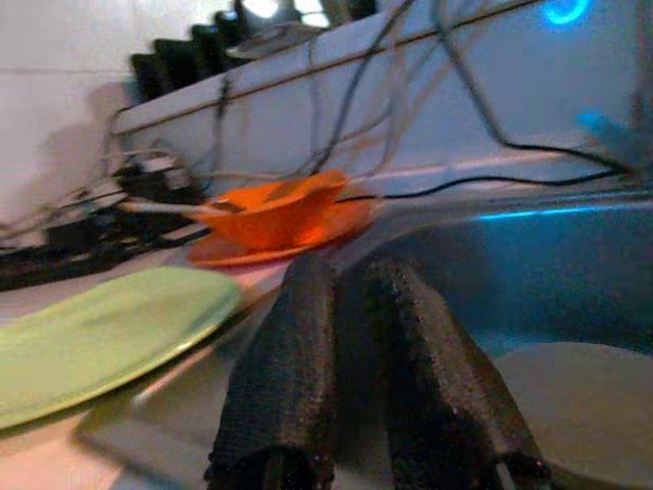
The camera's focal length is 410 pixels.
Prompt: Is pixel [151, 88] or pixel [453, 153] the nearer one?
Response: Between pixel [151, 88] and pixel [453, 153], the lens is nearest to pixel [453, 153].

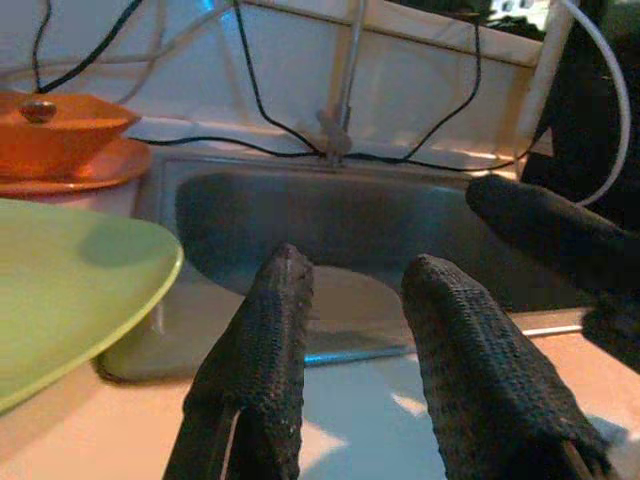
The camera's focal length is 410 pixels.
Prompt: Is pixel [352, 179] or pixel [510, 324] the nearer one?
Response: Between pixel [352, 179] and pixel [510, 324], the lens is nearest to pixel [510, 324].

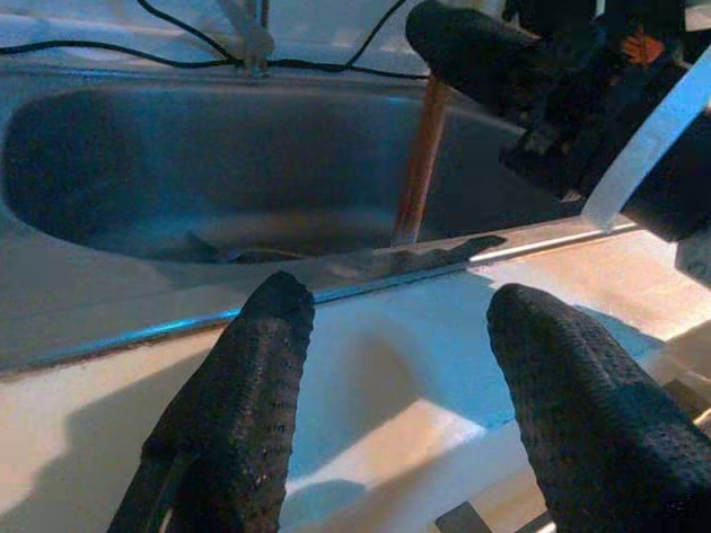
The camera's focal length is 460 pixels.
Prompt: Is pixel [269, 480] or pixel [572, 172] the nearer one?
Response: Between pixel [269, 480] and pixel [572, 172], the lens is nearest to pixel [269, 480].

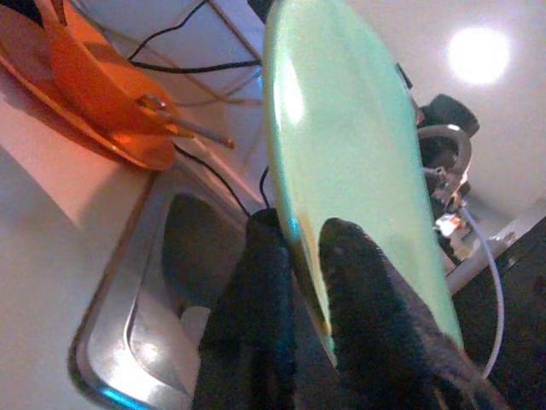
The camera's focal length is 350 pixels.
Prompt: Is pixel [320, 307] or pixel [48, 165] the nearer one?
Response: Between pixel [320, 307] and pixel [48, 165], the lens is nearest to pixel [320, 307].

